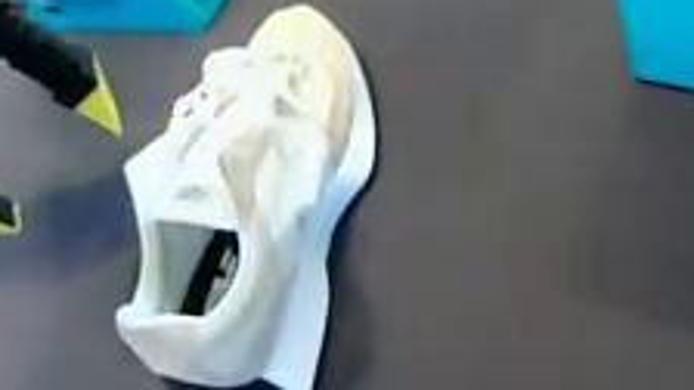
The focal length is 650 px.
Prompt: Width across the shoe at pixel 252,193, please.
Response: About 14.2cm across.

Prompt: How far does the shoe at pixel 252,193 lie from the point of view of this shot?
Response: The camera is 36.0cm from the shoe at pixel 252,193.

